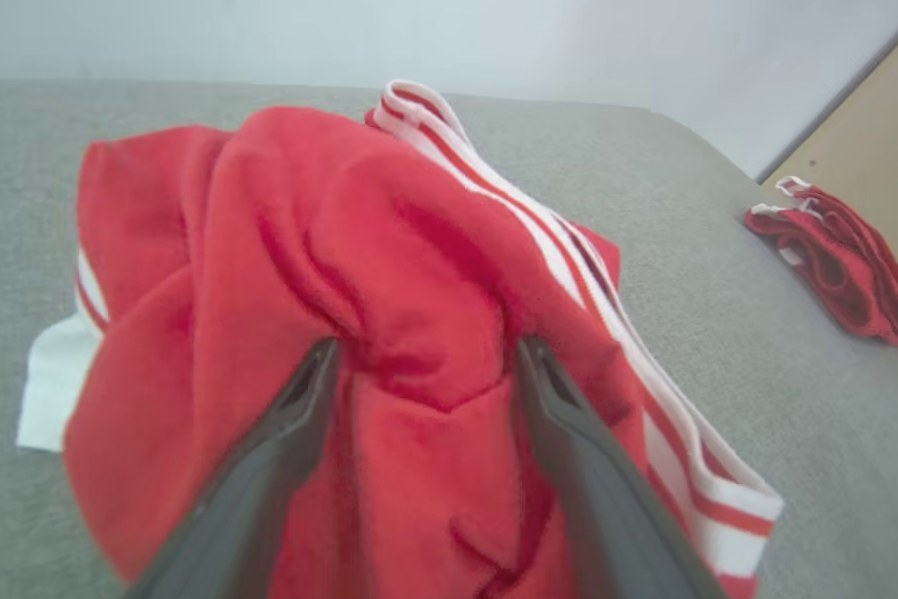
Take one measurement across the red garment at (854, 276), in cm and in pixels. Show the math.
True size ≈ 5.8 cm
Endpoints: (829, 310), (883, 239)
Apparent size = √((883 - 829)² + (310 - 239)²) = 89 px
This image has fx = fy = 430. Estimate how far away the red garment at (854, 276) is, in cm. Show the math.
Distance from the camera = focal length × true size / apparent size = 430 × 5.8 / 89 = 28.0 cm
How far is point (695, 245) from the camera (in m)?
0.300
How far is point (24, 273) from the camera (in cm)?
13.4
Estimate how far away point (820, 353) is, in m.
0.287
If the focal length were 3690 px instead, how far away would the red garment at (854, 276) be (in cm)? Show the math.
Distance from the camera = focal length × true size / apparent size = 3690 × 5.8 / 89 = 240.5 cm
